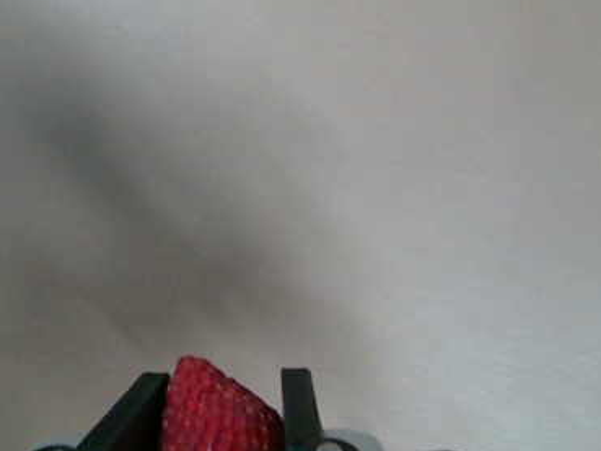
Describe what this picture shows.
A red strawberry is held between the two dark fingers of a gripper, in front of a plain pale grey surface with a blurry shadow.
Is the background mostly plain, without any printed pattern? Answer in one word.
Yes
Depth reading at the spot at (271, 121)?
Approximately 21.6 centimetres.
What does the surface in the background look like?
It is a plain, pale grey surface with a soft, dark shadow on it.
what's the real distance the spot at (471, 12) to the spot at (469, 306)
10.1 centimetres
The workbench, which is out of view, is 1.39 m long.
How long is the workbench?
The workbench is 1.39 m long.
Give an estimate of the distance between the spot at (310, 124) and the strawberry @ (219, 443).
I get 11.8 centimetres.
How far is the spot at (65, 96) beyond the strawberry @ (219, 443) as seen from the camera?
By about 8.4 centimetres.
